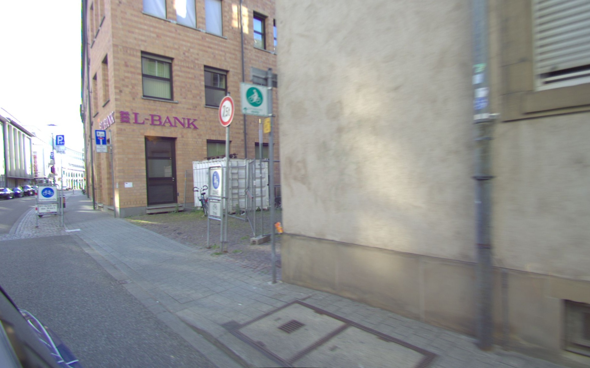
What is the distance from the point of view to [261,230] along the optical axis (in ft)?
29.7

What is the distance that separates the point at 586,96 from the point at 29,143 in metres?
86.9

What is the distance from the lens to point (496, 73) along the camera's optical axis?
2.37 metres

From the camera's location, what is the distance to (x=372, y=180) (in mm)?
3307

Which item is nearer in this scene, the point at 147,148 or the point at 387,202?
the point at 387,202

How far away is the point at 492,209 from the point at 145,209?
1404cm

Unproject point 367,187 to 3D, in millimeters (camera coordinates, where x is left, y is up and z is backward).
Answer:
(-852, -49, -3365)

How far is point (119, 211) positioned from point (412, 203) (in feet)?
44.7

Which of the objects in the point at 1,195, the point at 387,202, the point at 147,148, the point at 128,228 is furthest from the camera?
the point at 1,195

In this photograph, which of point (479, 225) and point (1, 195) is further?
point (1, 195)

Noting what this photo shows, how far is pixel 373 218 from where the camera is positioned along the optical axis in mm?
3308

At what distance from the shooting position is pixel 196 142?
1545cm

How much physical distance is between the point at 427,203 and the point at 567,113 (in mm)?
1192

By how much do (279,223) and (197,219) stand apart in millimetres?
4128

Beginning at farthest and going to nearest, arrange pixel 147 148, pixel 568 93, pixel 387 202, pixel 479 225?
pixel 147 148
pixel 387 202
pixel 479 225
pixel 568 93

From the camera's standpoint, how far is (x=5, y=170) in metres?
47.9

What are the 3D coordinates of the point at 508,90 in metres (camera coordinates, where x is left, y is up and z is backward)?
(-1.70, 0.70, -2.40)

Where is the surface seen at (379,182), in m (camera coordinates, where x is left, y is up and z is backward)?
(-0.95, 0.01, -3.26)

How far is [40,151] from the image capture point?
3000 inches

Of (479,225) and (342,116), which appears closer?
(479,225)

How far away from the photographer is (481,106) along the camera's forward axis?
2532 mm

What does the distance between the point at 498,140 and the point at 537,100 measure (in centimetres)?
36

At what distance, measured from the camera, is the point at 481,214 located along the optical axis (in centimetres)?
256
